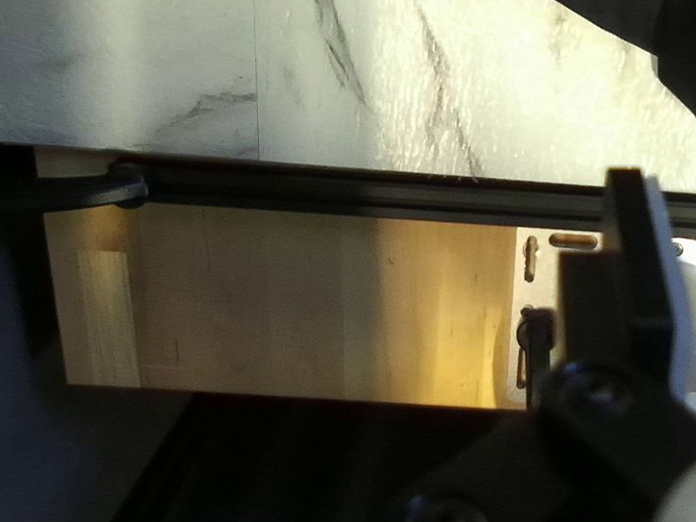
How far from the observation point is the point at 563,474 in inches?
3.82

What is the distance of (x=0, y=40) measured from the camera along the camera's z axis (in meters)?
0.566

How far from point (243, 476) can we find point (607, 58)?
565 mm

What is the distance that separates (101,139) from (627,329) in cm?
51.3

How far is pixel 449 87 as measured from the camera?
20.76 inches

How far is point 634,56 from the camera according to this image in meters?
0.499

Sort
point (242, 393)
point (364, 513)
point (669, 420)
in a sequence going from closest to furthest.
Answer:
point (669, 420)
point (242, 393)
point (364, 513)

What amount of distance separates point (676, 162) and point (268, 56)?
23.6 cm

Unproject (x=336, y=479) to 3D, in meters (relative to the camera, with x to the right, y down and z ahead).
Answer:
(-0.007, 0.200, 0.905)

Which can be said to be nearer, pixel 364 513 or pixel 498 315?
pixel 498 315

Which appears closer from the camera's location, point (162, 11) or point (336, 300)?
point (162, 11)

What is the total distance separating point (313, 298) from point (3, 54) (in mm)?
222

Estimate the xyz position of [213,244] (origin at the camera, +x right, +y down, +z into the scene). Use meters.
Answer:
(-0.079, -0.011, 0.605)

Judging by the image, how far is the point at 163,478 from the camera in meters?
0.908

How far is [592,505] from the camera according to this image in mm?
96

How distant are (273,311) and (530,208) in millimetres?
180

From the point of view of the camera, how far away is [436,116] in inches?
21.08

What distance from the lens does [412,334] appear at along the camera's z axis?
60.6 cm

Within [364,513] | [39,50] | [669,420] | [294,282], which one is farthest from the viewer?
[364,513]

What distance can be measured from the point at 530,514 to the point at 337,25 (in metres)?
0.458

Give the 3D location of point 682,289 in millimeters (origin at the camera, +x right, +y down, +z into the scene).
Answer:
(40, 4, 111)

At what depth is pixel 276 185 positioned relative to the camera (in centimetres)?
56.2

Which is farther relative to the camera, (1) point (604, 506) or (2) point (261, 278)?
(2) point (261, 278)
